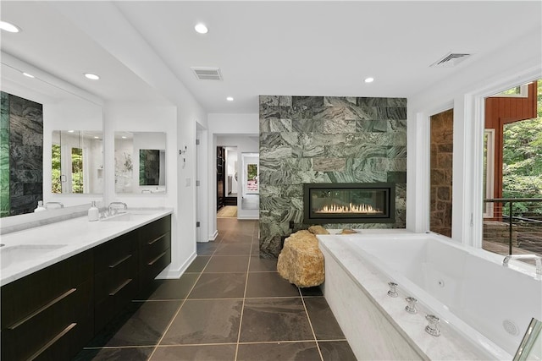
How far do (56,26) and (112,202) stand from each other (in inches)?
72.4

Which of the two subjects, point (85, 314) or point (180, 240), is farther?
point (180, 240)

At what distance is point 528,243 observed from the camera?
2.90 meters

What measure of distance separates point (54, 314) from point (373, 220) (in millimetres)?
3625

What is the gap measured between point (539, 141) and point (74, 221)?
4.65 m

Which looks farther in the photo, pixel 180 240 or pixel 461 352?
pixel 180 240

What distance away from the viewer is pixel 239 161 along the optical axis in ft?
20.2

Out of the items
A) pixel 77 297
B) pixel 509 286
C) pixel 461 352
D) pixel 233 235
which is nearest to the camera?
pixel 461 352

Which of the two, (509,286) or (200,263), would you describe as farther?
(200,263)

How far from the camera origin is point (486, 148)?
2.65m

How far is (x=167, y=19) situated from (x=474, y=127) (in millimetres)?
3101

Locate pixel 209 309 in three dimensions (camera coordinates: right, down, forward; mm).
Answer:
(-575, 1213, 2156)

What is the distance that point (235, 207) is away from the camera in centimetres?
823

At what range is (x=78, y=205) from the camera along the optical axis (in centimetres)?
225

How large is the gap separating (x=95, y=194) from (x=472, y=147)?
4.09 m

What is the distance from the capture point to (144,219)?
87.5 inches

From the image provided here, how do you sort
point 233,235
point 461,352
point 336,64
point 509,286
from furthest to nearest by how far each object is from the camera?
point 233,235 > point 336,64 > point 509,286 > point 461,352

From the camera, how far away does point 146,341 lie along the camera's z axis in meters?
1.76

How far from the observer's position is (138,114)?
2.71 m

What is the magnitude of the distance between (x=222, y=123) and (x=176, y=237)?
232 cm

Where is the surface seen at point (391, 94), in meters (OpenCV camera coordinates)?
(1.76, -1.26, 3.36)

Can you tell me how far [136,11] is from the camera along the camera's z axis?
5.30 feet

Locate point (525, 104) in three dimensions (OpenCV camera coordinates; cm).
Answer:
(287, -86, 260)
